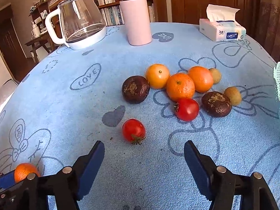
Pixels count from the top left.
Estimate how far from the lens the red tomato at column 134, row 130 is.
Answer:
around 141 mm
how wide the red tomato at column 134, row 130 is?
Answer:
around 28 mm
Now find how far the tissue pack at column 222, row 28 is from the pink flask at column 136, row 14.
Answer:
around 225 mm
